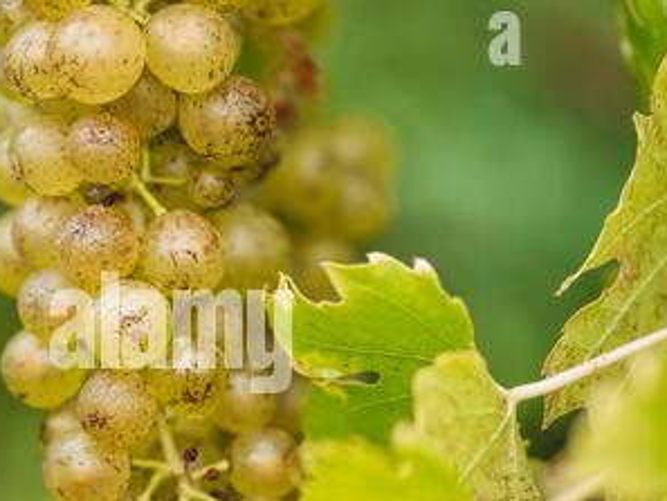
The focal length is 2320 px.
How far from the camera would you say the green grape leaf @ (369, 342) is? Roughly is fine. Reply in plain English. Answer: Judging by eye, the green grape leaf @ (369, 342) is 37 centimetres from the camera.
